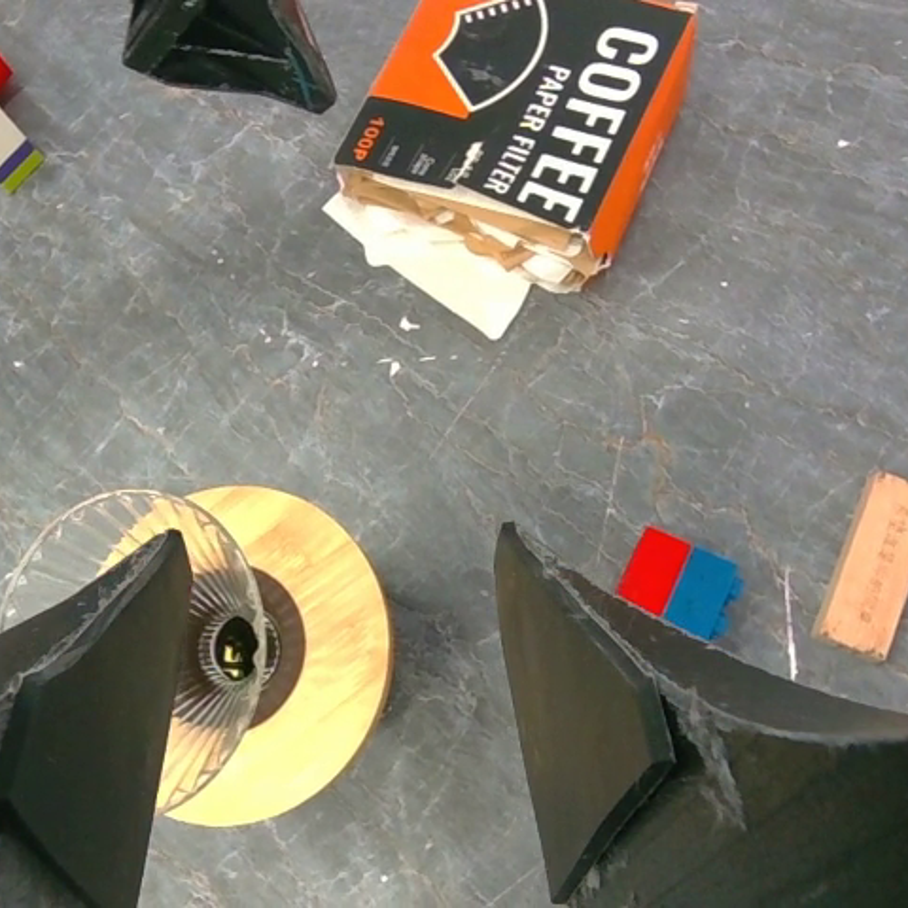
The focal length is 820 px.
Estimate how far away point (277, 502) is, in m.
0.306
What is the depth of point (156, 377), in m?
0.448
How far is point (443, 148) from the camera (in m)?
0.389
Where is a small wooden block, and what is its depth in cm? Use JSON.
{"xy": [874, 576], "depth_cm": 32.7}
